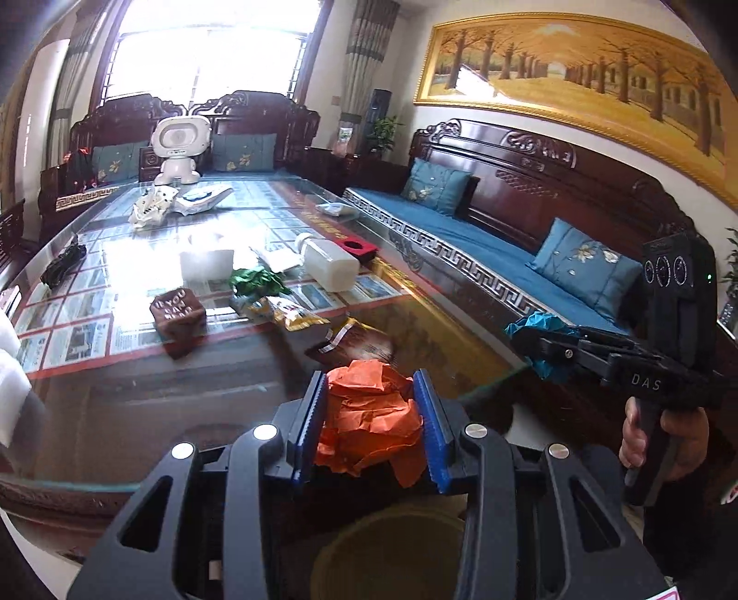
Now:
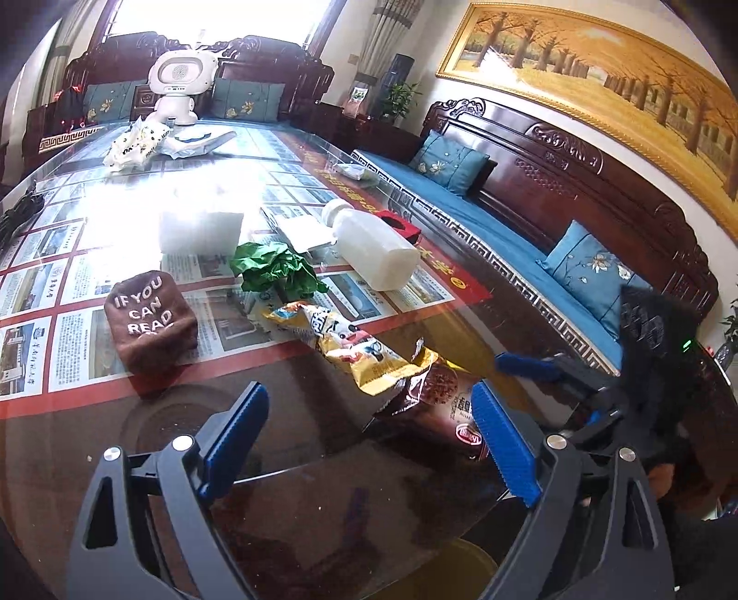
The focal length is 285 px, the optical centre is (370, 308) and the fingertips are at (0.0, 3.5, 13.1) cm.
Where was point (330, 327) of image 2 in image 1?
[282, 307]
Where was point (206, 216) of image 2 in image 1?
[210, 253]
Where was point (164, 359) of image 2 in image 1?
[186, 331]
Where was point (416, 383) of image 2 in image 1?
[336, 336]
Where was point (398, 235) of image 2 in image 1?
[346, 252]
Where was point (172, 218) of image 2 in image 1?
[187, 256]
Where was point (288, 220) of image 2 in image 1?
[271, 253]
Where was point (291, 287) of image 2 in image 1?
[265, 291]
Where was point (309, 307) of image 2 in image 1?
[271, 298]
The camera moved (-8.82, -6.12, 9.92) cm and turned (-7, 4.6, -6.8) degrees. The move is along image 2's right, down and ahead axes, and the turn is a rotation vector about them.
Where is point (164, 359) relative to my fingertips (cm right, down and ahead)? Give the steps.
Same point in image 1: (186, 331)
Lens distortion: too large to triangulate
Depth ≈ 13.8 cm
Right of the camera ≈ -12.6 cm
Down from the camera ≈ 3.1 cm
Offset = (right, down, depth) - fingertips = (-12.6, 3.1, 13.8) - (0.0, 3.5, 13.1) = (-12.6, -0.4, 0.7) cm
Between the fingers? no
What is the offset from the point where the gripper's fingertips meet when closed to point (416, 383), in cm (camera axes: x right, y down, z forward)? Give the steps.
Same point in image 1: (336, 336)
Lens distortion: small
With the camera's turn undone = (336, 336) rotated by (7, -4.6, 6.8) degrees = (312, 296)
Disparity in x = 312 - 416 = -104 px
Pixels from centre = 312 - 370 = -58 px
Depth = (focal length * move right - pixels from centre * move ahead) / disparity = (285 * (-8.82) - (-58) * 9.92) / (-104) = (-2513.7 - (-575.36)) / (-104) = -1938.34 / (-104) = 18.6 cm
Right of the camera ≈ 3.1 cm
Down from the camera ≈ 5.1 cm
Offset = (right, down, depth) - fingertips = (3.1, 5.1, 18.6) - (0.0, 3.5, 13.1) = (3.1, 1.6, 5.5) cm
Between the fingers? no
